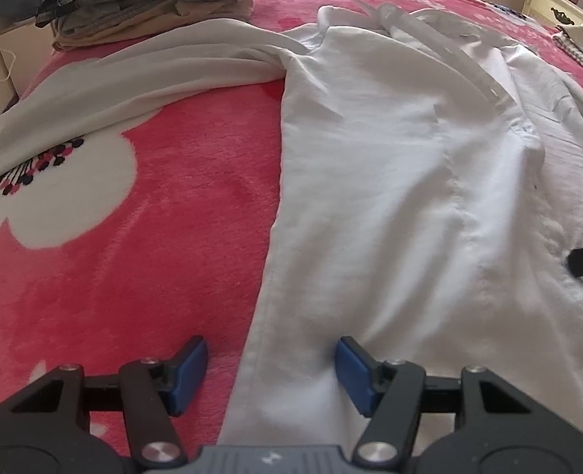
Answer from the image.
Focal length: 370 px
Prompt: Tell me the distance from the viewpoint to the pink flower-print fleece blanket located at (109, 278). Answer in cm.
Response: About 16.3 centimeters

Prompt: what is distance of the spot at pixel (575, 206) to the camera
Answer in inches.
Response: About 8.8 inches

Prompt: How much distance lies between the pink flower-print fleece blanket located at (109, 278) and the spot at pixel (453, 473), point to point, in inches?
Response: About 6.5 inches

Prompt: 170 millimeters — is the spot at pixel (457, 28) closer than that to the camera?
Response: No

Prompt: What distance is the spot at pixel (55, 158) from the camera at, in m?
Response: About 0.216 meters

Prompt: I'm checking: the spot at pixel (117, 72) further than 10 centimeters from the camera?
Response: Yes

